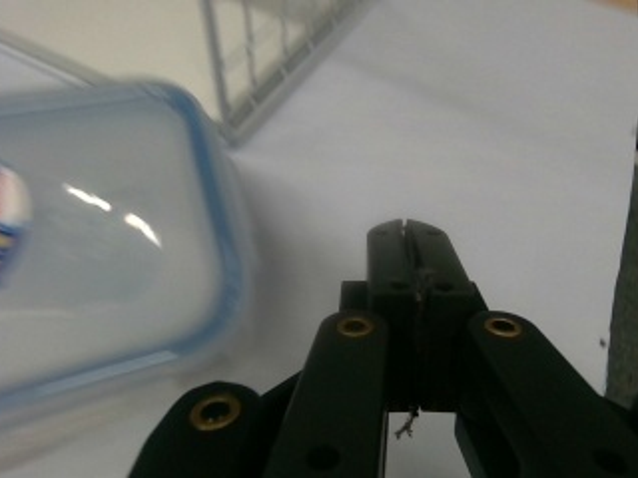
Question: Guess how far the blue-rimmed lid seen at (68,247) is from the lens. In centimetres, please. Digits only.
Answer: 16.5

Question: Which of these two is further from the camera: the surface at (505,413), the surface at (433,86)?
Answer: surface at (433,86)

Question: Give me the direct distance from the surface at (567,431) to the blue-rimmed lid seen at (68,247). In centimetres, please. Digits only.
Answer: 16.8

